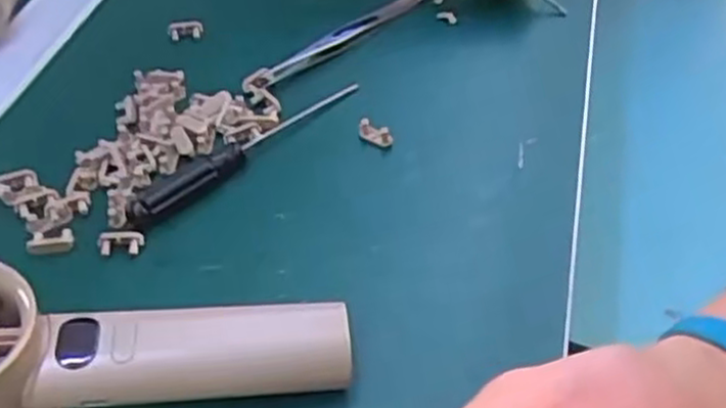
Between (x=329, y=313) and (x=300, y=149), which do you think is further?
(x=300, y=149)

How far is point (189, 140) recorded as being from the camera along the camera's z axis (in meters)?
0.375

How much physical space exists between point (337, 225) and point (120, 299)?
0.319ft

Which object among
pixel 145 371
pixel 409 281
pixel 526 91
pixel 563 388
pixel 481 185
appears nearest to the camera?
pixel 563 388

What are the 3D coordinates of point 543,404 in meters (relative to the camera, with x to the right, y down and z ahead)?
(0.044, 0.049, 0.179)

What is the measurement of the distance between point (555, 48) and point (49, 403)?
1.028 feet

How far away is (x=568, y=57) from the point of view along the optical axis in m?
0.421

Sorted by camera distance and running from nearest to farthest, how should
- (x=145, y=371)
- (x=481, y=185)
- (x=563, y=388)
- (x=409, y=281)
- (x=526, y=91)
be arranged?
(x=563, y=388) < (x=145, y=371) < (x=409, y=281) < (x=481, y=185) < (x=526, y=91)

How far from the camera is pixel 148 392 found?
26.8 centimetres

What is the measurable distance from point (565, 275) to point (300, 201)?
12.7cm

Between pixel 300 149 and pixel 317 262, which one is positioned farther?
pixel 300 149

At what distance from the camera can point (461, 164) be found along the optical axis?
36.9cm

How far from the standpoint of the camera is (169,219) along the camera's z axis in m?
0.350

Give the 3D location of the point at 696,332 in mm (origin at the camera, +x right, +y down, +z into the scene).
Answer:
(113, 44, 244)

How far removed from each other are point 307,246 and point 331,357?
0.073 meters

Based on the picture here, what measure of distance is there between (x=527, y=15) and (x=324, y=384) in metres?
0.265

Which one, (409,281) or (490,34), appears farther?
(490,34)

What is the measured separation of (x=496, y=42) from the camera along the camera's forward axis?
0.436m

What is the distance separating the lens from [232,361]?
271mm

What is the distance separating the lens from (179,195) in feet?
1.158

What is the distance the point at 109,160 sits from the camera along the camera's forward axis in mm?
375

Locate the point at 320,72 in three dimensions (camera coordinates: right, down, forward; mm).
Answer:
(-22, -72, 417)

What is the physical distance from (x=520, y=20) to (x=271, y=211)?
0.640 ft
